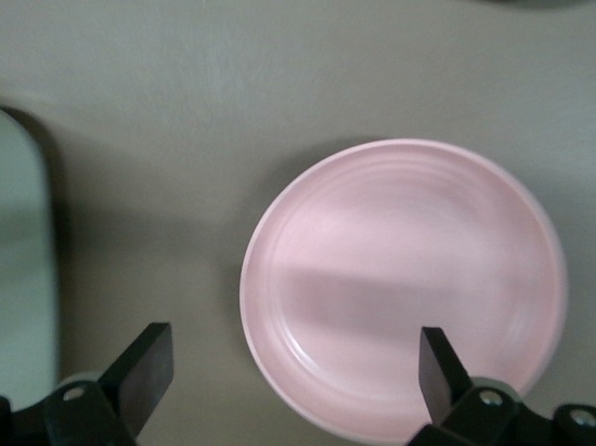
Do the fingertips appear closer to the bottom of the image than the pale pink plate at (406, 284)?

Yep

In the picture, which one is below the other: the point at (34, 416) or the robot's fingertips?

The point at (34, 416)

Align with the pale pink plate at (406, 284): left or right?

Right

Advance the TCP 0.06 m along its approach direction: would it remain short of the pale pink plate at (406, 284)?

Yep

